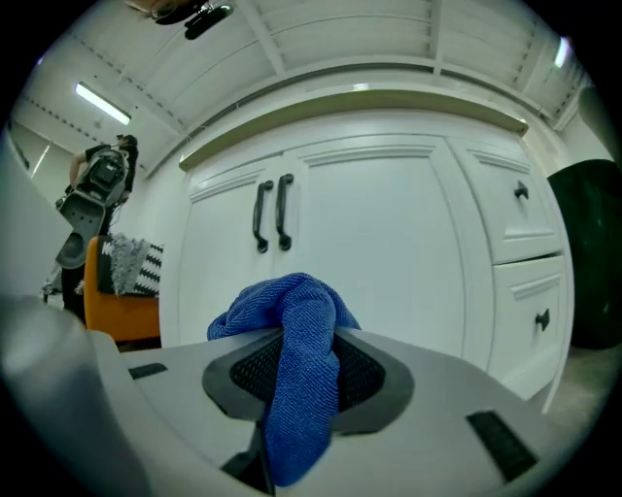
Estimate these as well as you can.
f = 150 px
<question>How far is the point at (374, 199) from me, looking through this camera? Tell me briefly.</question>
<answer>Maybe 0.173 meters.</answer>
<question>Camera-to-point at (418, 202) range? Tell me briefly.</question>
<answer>About 0.156 meters.</answer>
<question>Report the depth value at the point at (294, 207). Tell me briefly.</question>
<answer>I'd estimate 0.197 meters.</answer>
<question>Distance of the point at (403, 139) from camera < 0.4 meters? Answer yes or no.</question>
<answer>Yes.</answer>
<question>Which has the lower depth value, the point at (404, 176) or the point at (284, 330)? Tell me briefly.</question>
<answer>The point at (284, 330) sits closer.</answer>
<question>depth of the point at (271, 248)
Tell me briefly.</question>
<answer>About 0.194 meters.</answer>
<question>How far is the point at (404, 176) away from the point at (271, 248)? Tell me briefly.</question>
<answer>That's roughly 0.209 meters.</answer>
